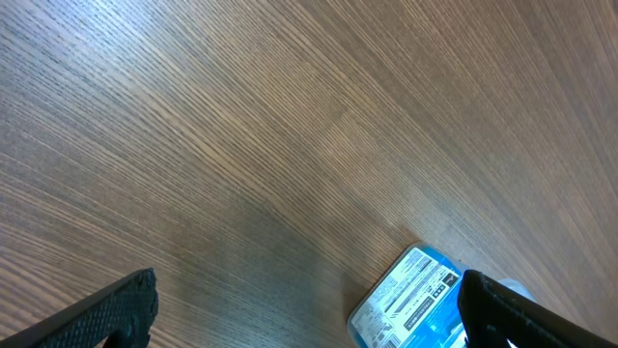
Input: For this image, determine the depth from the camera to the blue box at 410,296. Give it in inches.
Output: 10.5 in
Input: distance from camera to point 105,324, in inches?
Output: 2.9 in
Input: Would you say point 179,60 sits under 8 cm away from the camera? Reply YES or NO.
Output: NO
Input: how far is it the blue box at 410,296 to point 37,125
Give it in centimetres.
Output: 29.3 cm
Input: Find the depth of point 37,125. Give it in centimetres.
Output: 18.1 cm
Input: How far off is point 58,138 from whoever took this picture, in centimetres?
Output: 18.6 cm
